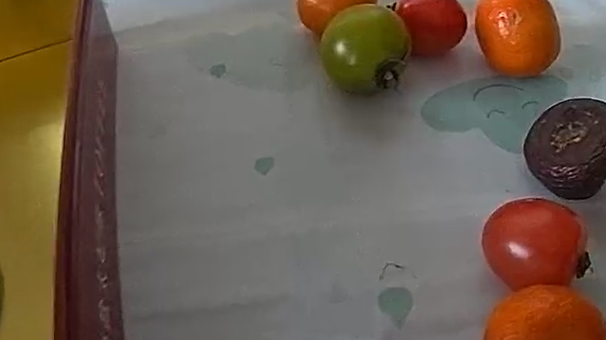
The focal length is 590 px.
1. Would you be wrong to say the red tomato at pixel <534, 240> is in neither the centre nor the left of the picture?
No.
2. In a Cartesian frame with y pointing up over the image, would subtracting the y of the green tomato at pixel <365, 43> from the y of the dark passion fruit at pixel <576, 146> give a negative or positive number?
Negative.
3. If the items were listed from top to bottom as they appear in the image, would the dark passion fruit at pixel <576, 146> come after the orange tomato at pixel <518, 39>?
Yes.
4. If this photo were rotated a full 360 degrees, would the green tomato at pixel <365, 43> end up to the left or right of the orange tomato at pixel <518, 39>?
Left.
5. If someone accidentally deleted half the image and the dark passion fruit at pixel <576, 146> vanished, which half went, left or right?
Right.
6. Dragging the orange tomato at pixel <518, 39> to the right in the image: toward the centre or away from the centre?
Away from the centre.
